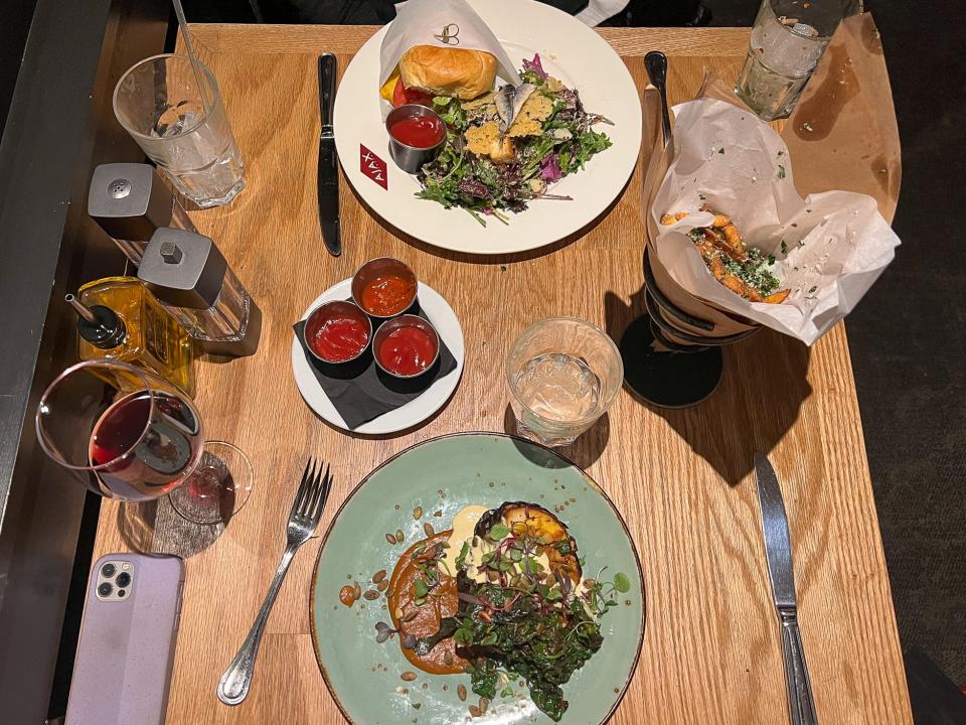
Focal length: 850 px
Operator: Can you tell me which is farther away, the steak knife at (x=328, y=160) or the fork at (x=297, y=539)?
a: the steak knife
b: the fork
Robot: a
Operator: How wide does the white dinner plate at (x=415, y=405) measure?
a: 12.0in
b: 5.5in
c: 8.1in
Robot: b
Operator: I'm wondering whether the drinking glass at (x=139, y=441) is less wide than 5.3in.
a: Yes
b: No
Robot: a
Operator: Can I get the width of the steak knife at (x=328, y=160)?
Robot: 0.7in
Operator: Judging by the image, how wide do you think the crumpled paper cone at (x=772, y=193) is?
a: 7.8in
b: 16.3in
Robot: a
Operator: Let me check the distance from the fork at (x=297, y=539) to the steak knife at (x=328, y=160).
a: 46.5in
b: 30.9in
c: 20.6in
d: 13.7in
Robot: d
